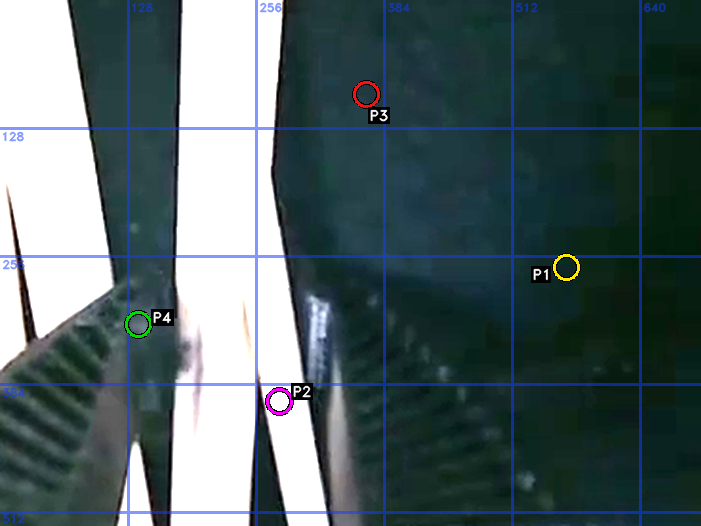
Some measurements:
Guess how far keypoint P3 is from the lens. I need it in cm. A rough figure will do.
approx. 11 cm

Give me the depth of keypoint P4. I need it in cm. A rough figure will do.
approx. 11 cm

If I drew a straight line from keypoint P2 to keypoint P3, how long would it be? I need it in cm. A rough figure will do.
approx. 4 cm

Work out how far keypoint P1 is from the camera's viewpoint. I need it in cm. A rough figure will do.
approx. 12 cm

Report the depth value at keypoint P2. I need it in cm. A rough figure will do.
approx. 12 cm

